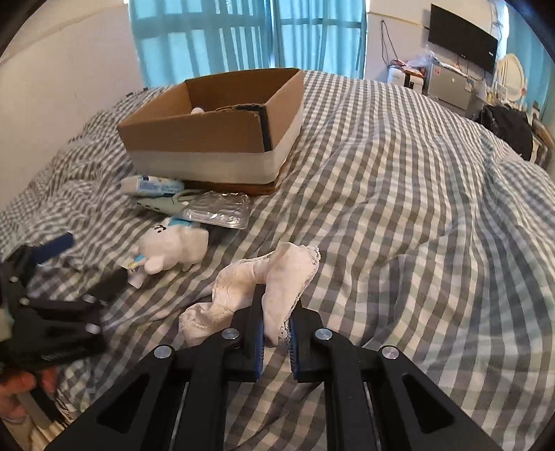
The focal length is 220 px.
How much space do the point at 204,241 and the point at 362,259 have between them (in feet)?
0.448

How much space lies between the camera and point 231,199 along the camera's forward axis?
23.5cm

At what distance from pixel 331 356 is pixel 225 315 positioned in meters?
0.063

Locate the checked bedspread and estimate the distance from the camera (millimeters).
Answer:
(400, 209), 193 millimeters

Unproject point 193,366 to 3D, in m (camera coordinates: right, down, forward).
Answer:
(-0.029, 0.047, 0.059)

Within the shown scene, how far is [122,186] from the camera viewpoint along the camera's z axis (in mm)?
213

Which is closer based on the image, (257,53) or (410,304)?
(410,304)

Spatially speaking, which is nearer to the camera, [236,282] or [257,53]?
[236,282]

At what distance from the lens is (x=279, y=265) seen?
0.102 m

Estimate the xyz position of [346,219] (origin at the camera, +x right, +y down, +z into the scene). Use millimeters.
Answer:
(65, -6, 198)

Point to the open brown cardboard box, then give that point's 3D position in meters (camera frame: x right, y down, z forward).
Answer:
(212, 138), at (-0.064, -0.086, 0.198)

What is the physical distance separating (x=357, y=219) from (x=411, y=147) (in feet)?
0.574

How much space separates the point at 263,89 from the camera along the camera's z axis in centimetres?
30.6

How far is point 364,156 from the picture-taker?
241 mm

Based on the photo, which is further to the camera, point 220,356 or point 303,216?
point 303,216

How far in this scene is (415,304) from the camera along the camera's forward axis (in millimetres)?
123

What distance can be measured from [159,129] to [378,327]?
0.909ft

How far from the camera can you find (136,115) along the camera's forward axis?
24.0 centimetres

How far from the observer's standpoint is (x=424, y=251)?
155 mm
